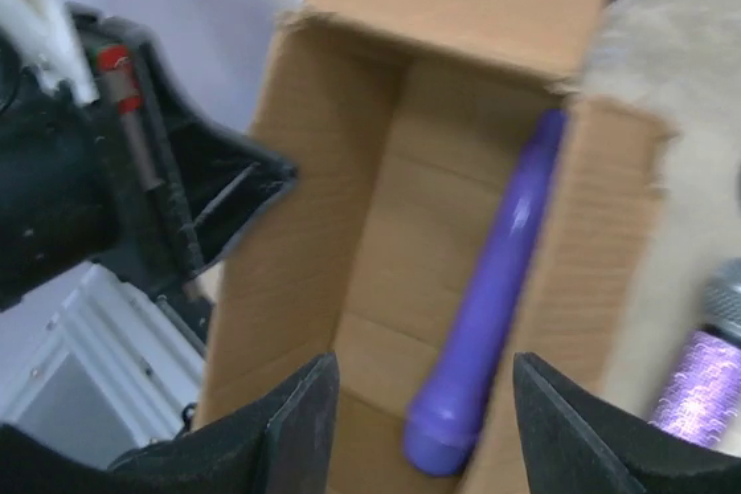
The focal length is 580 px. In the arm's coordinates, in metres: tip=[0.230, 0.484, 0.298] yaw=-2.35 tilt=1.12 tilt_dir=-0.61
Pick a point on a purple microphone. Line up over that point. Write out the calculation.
Purple microphone: pixel (450, 403)
Spot straight below the gripper: (562, 409)
Error right in the picture: about -0.057 m
Error up in the picture: about 0.002 m
Picture right, in the arm's axes = (cos(yaw), sin(yaw)) = (cos(-2.35), sin(-2.35)) = (-0.703, -0.711)
Picture up, in the arm's axes = (-sin(yaw), cos(yaw)) = (0.711, -0.703)
Move = error right * picture right + error up * picture up = -0.057 * (-0.703, -0.711) + 0.002 * (0.711, -0.703) = (0.041, 0.039) m
New position = tip + move = (0.230, 0.484) + (0.041, 0.039) = (0.271, 0.523) m
Distance to move = sqrt(0.041^2 + 0.039^2) = 0.057 m
Already lined up (within 0.02 m)? 0.057 >= 0.02, so no
